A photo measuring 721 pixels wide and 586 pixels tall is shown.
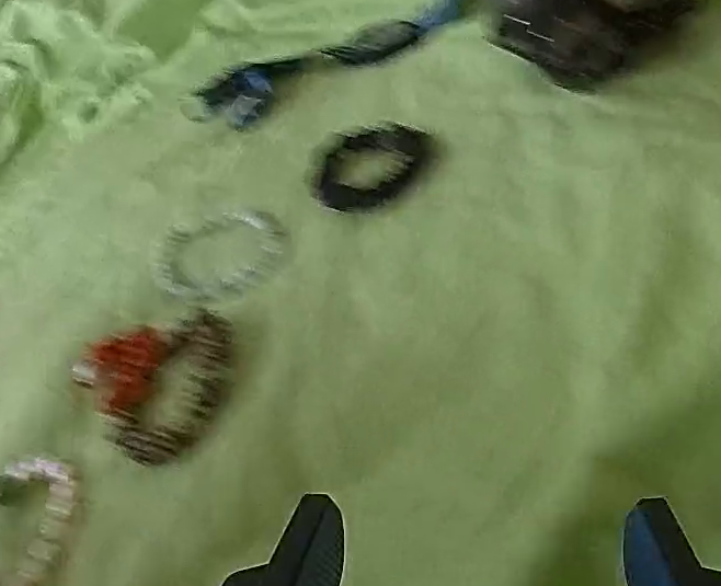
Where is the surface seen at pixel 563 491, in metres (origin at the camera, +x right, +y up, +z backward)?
(0.044, -0.044, -0.140)

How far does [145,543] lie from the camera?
0.632ft

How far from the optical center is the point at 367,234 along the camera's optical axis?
0.252m

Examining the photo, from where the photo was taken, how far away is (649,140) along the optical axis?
0.209 meters

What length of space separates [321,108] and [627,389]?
0.250 metres

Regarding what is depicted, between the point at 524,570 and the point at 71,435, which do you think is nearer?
the point at 524,570

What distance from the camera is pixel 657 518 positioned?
95 millimetres

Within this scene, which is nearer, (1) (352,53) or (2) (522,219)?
(2) (522,219)

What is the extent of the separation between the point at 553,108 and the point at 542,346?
0.118 meters

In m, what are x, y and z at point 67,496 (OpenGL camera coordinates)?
(-0.112, -0.073, -0.227)

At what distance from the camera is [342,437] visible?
0.615ft

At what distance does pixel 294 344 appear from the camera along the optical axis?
226 millimetres

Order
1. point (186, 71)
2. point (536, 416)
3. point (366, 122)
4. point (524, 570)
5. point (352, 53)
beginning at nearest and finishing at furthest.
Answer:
1. point (524, 570)
2. point (536, 416)
3. point (366, 122)
4. point (352, 53)
5. point (186, 71)

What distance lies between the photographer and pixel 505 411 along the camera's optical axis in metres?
0.167

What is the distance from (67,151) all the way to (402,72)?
0.329 metres

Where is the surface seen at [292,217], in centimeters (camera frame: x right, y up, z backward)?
(-3.0, 3.2, -28.6)

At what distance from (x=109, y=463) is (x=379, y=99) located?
21.3 cm

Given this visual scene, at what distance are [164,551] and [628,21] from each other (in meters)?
0.247

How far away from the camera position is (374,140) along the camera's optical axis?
11.60 inches

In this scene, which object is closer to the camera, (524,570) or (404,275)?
(524,570)

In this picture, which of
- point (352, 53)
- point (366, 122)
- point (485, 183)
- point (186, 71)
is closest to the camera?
point (485, 183)

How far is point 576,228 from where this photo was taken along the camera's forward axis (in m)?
0.199

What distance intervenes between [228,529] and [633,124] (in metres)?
0.189
